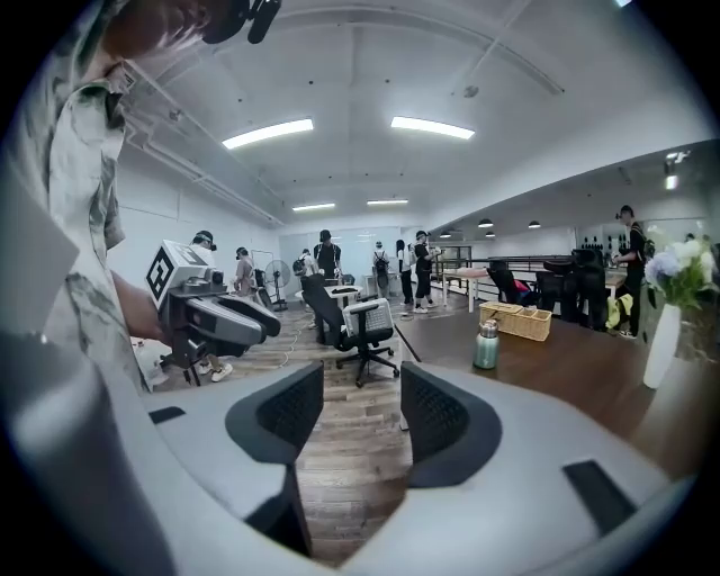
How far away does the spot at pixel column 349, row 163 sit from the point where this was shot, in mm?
4244 millimeters
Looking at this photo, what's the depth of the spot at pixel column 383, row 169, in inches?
182.7 inches
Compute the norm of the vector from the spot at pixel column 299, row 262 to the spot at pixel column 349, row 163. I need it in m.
3.313 meters
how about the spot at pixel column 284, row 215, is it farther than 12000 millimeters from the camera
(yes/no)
No
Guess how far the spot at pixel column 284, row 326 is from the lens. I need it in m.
3.456 meters
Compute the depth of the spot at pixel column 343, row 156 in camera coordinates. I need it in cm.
390.8 centimeters
